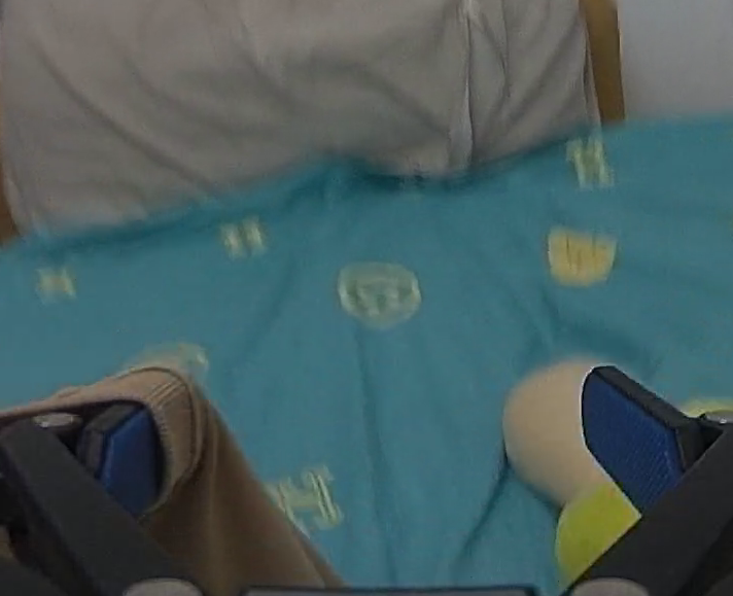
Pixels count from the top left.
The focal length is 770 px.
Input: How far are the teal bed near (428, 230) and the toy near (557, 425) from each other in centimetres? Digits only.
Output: 34
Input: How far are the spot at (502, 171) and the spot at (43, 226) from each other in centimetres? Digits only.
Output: 51
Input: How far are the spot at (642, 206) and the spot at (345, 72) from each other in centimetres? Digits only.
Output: 33
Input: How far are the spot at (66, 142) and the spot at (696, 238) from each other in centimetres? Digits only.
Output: 64
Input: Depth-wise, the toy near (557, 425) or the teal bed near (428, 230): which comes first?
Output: toy
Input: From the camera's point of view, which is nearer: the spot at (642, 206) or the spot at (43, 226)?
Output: spot at (642, 206)
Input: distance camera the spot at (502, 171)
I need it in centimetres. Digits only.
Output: 79
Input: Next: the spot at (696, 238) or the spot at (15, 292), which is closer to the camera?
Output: spot at (696, 238)
